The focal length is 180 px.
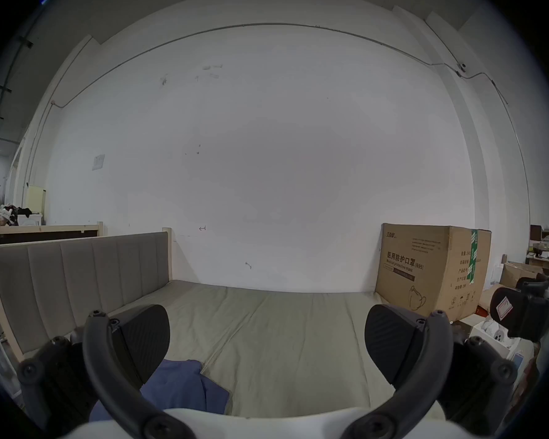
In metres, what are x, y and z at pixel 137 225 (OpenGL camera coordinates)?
(-1.115, -0.038, -1.148)

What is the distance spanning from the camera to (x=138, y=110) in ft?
3.804

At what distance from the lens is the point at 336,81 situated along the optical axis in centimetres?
113.5

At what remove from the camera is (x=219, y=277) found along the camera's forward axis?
1.134m

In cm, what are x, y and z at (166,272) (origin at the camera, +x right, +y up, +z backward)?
(-75.1, -36.9, -104.7)

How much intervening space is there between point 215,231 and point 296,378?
3.202ft

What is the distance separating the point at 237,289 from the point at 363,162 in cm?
123.7

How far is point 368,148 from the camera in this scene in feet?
3.689

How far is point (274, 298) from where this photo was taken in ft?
3.254

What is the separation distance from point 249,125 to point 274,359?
1343mm

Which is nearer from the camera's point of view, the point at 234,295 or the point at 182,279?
the point at 234,295

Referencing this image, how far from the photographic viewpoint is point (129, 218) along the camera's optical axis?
1.149 meters

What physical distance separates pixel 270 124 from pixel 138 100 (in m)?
1.466

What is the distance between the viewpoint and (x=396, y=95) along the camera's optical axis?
110.8 centimetres

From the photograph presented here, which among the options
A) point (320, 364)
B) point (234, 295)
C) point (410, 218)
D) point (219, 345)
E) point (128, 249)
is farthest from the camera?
point (410, 218)

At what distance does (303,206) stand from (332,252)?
35.9 centimetres

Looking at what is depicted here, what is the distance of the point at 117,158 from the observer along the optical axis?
1154mm

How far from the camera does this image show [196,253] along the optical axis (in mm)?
1140

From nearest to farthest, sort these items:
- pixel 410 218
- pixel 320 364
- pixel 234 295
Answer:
pixel 320 364 → pixel 234 295 → pixel 410 218

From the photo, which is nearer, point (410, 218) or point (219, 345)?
point (219, 345)

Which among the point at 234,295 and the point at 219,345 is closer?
the point at 219,345

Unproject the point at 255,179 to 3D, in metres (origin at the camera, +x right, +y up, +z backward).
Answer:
(-0.127, 0.263, -1.141)

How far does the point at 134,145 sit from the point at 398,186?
7.308 ft
